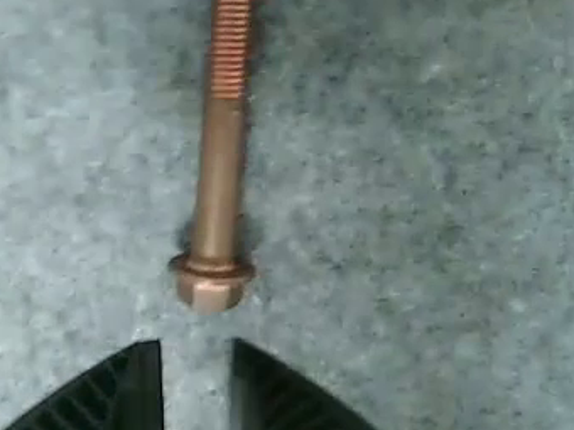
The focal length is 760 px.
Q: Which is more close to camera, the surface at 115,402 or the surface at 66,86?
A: the surface at 115,402
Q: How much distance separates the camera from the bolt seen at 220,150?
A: 6.7 inches
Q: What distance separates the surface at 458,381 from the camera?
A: 8.1 inches
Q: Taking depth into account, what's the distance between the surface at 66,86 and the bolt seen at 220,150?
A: 1.5 inches
